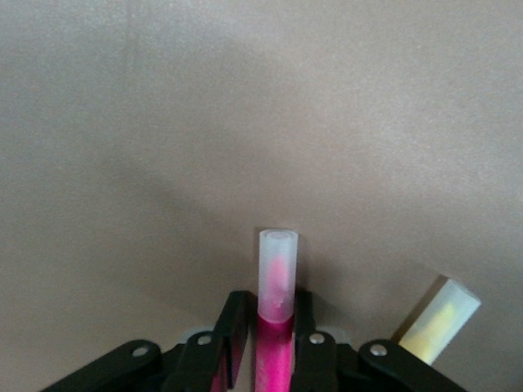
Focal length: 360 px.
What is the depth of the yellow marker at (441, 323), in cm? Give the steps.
Real span ≈ 1.6 cm
Opposite edges: (424, 309), (455, 334)
Apparent span = √((455 − 424)² + (334 − 309)²) = 40 px
Depth = focal length × real span ÷ apparent span = 360 × 1.6 ÷ 40 = 14.4 cm
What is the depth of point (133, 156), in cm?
14.2
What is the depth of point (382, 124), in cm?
13.9
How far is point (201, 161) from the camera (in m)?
0.142
